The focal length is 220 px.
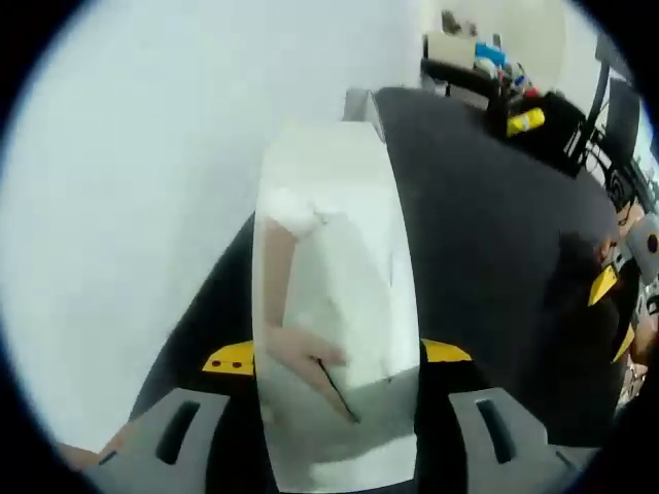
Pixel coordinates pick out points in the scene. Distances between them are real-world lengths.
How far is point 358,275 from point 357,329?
2.2cm

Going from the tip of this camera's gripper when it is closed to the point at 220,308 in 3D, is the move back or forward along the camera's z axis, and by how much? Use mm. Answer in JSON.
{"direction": "forward", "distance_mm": 65}

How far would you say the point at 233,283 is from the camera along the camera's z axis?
201mm

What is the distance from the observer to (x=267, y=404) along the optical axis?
66 millimetres

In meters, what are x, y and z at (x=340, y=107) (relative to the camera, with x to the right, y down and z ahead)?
(0.011, -0.248, 0.331)

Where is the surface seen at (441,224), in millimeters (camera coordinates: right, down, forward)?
(110, -23, 204)

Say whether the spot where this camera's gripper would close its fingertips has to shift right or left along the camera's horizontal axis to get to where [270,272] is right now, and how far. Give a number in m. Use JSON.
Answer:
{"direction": "left", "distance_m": 0.024}

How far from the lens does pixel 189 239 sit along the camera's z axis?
193 millimetres

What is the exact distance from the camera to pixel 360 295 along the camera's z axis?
8.5 cm

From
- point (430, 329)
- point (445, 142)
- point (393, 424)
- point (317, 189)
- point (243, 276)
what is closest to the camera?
point (393, 424)

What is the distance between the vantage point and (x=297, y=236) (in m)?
0.094

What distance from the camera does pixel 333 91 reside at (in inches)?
11.62

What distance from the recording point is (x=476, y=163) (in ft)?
0.803

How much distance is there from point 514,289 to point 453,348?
13.6 cm

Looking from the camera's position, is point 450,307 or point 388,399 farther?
point 450,307

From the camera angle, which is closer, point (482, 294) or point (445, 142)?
point (482, 294)

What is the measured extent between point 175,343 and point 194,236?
12.1 centimetres

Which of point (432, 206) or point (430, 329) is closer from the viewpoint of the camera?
point (430, 329)

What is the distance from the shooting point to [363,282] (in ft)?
0.285

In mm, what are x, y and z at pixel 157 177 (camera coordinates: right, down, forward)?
(-155, -61, 137)

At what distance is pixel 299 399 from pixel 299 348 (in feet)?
0.071

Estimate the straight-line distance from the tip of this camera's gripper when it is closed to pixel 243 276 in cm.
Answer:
12.1

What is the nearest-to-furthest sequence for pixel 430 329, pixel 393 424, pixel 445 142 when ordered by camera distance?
pixel 393 424, pixel 430 329, pixel 445 142

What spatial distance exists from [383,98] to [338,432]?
50.1 cm

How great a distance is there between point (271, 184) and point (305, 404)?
101mm

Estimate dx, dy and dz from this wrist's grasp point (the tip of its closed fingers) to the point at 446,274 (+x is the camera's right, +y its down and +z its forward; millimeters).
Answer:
(104, -26, 53)

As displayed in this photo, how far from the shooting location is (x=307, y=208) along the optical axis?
9.8 cm
